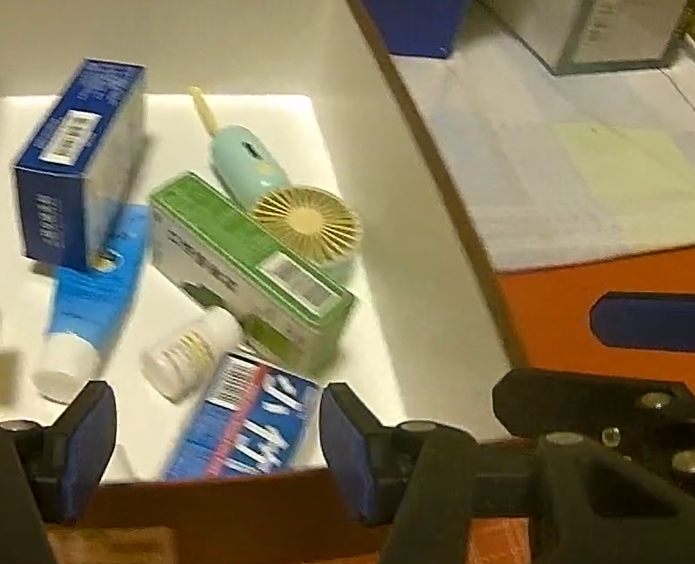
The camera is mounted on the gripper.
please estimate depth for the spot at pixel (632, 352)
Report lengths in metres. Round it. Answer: 0.44 m from the camera.
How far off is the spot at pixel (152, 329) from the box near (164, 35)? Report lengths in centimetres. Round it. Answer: Just about 22 cm.
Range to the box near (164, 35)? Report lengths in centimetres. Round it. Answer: Estimated at 45 cm.
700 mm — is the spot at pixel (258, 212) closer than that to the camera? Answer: Yes.
